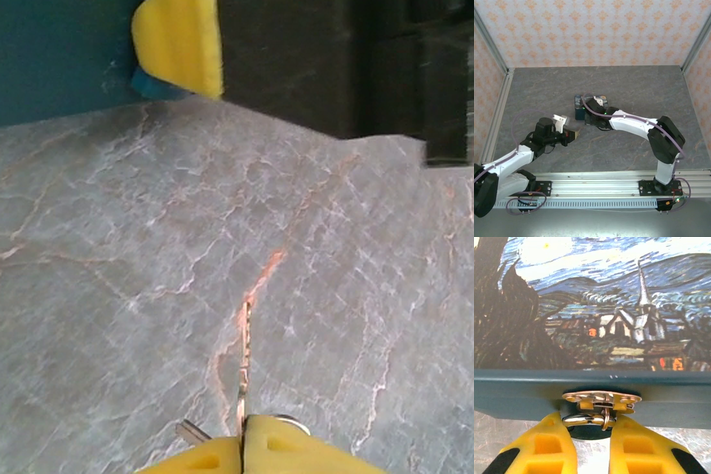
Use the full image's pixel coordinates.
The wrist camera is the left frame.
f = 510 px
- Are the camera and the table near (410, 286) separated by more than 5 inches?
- yes
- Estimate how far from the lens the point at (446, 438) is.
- 10.5 inches
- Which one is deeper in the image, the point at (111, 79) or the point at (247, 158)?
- the point at (247, 158)
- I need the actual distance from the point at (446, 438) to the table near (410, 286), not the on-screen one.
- 3.4 inches
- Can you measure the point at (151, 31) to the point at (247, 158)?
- 5.4 inches
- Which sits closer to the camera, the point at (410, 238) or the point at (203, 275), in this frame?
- the point at (203, 275)
